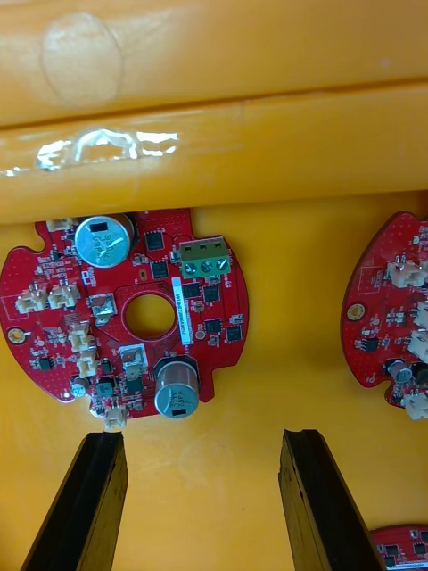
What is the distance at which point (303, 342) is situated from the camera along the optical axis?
13.9 cm

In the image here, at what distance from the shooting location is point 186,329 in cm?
13.5

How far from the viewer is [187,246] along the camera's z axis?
0.394 ft

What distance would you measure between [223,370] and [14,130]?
11.8 centimetres

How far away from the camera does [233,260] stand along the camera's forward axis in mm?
125

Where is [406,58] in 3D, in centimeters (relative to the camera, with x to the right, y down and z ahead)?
(2.7, -3.0, 4.7)

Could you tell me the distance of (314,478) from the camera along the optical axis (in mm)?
87

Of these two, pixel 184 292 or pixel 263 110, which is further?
pixel 184 292

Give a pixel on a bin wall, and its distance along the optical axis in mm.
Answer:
(215, 151), 54 mm

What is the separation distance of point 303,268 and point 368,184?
7.4 cm

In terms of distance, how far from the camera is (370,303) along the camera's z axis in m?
0.115

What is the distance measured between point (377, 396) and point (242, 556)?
5.15 inches

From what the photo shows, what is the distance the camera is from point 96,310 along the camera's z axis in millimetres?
128

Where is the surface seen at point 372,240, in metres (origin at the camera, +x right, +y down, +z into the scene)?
(0.052, -0.011, 0.109)

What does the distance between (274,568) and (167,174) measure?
0.239m

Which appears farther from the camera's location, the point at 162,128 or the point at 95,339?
the point at 95,339

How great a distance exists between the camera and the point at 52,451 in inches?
6.86

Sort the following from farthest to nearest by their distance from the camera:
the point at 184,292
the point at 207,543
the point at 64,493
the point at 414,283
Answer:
1. the point at 207,543
2. the point at 184,292
3. the point at 414,283
4. the point at 64,493
